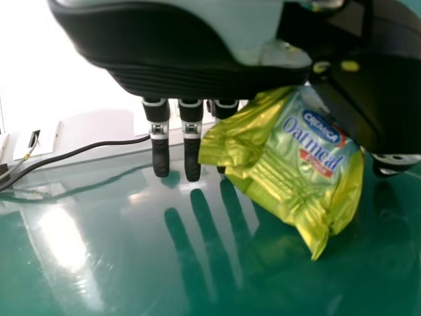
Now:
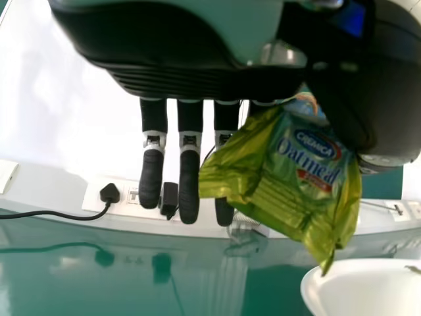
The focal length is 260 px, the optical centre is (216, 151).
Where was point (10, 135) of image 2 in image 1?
[43, 98]
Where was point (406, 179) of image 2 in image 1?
out of view
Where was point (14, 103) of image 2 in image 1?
[37, 68]
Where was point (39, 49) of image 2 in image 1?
[43, 10]
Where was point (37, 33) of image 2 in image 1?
out of view
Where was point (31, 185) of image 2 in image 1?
[78, 135]
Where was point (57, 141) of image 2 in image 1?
[90, 85]
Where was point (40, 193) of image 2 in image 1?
[89, 138]
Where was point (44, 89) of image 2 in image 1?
[61, 43]
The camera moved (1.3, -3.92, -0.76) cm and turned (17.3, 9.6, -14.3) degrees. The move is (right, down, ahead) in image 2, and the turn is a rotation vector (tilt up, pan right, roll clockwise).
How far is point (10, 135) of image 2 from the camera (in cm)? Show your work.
Match in image 1: (43, 98)
Lens distortion: too large to triangulate
Depth by eye ≈ 42.8 cm
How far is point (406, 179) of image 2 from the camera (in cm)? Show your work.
Match in image 1: out of view, so can't triangulate
Depth by eye ≈ 68.0 cm
